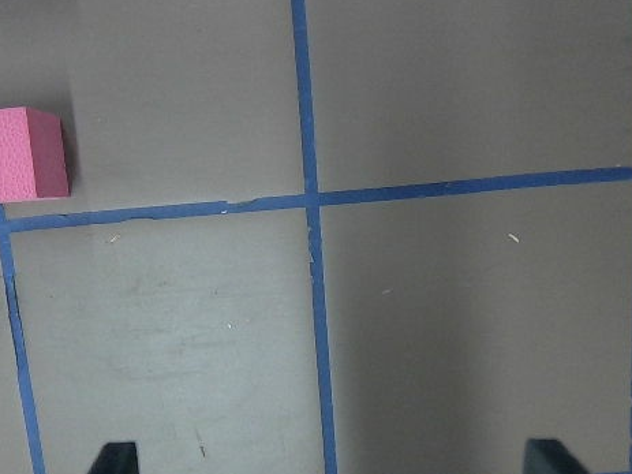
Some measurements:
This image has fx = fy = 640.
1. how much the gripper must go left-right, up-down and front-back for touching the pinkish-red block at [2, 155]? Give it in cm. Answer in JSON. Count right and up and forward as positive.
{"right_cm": -20.6, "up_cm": 7.5, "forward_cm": 28.3}
